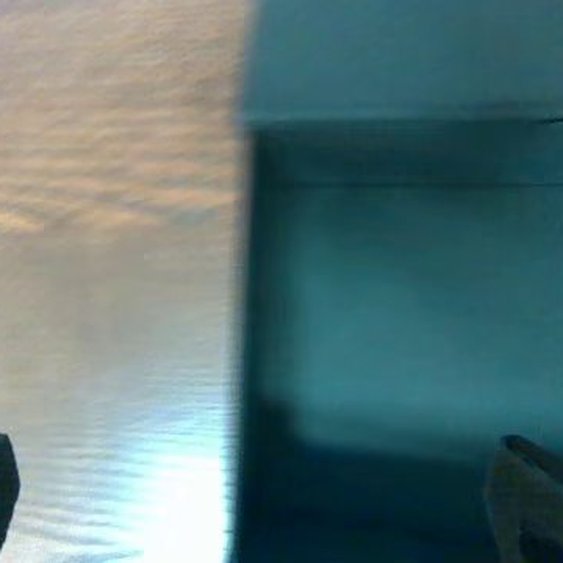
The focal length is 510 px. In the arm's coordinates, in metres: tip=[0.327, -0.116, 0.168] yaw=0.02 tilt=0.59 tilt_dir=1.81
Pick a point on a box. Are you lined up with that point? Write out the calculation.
Box: pixel (496, 266)
Spot straight below the gripper: (293, 386)
Offset right in the picture ≈ 0.104 m
Offset up in the picture ≈ 0.062 m
Picture right, in the arm's axes = (cos(yaw), sin(yaw)) = (cos(0.02), sin(0.02)) = (1.000, 0.020)
Picture up, in the arm's axes = (-sin(yaw), cos(yaw)) = (-0.020, 1.000)
Move = offset right · picture right + offset up · picture up = 0.104 · (1.000, 0.020) + 0.062 · (-0.020, 1.000) = (0.103, 0.064) m
Goal = tip + move = (0.327, -0.116) + (0.103, 0.064) = (0.430, -0.052) m
Length of the move = √(0.103² + 0.064²) = 0.121 m
Lined up (within 0.02 m)? 0.121 ≥ 0.02, so no
